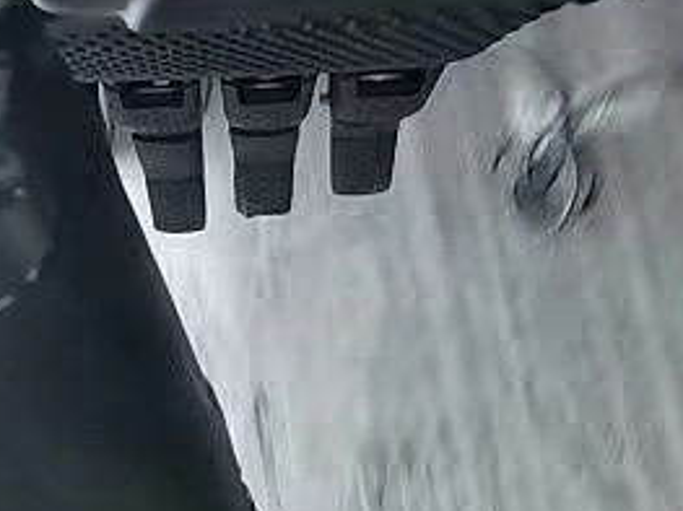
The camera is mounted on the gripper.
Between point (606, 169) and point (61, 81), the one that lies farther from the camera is point (606, 169).
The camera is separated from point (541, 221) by 35 inches.
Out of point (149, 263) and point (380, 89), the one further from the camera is point (380, 89).
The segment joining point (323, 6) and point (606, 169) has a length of 32 inches.
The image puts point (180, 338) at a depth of 3 inches.
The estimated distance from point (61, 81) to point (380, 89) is 3 inches.
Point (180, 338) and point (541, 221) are 33 inches apart.
